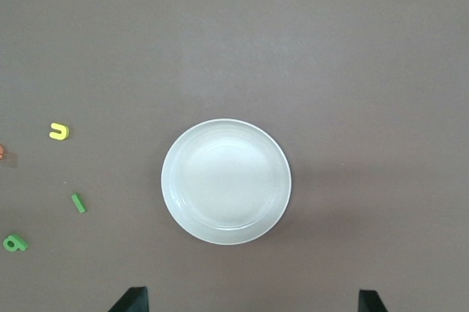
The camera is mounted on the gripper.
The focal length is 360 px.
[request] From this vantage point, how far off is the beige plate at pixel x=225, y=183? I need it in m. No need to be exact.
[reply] 0.56
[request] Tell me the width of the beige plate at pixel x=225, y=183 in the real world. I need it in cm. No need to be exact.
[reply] 20
